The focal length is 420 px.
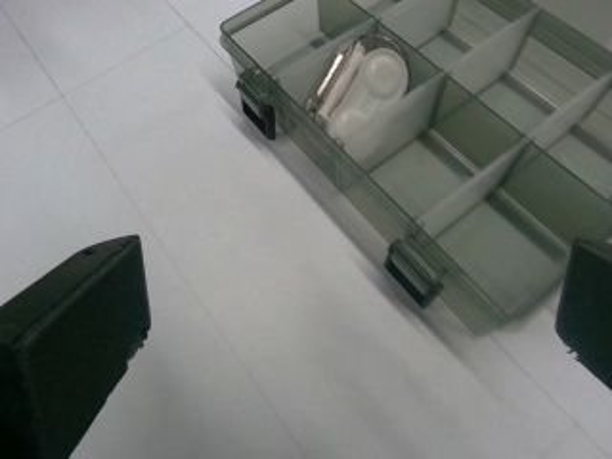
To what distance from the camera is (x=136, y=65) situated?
0.264 metres

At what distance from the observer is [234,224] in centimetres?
21.2

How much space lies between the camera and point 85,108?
252mm

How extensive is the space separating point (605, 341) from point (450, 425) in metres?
0.105

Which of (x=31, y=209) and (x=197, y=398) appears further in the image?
(x=31, y=209)

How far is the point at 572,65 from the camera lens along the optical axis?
0.676 ft

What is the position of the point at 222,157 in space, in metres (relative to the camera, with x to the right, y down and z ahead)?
(-0.046, -0.039, 0.229)

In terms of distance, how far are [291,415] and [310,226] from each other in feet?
0.286

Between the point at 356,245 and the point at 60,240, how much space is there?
153 mm

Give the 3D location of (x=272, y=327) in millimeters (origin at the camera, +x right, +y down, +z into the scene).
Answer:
(-15, 45, 189)

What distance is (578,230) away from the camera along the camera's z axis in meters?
0.177

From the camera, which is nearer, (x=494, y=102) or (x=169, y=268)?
(x=169, y=268)

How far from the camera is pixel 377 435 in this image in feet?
0.550

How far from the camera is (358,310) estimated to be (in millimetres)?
189

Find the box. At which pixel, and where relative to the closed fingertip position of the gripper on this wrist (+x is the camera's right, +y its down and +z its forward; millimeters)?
[519, 144], offset (77, -42, 57)

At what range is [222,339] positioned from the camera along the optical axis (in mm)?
189

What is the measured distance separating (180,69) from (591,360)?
10.08 inches

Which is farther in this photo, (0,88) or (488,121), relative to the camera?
(0,88)
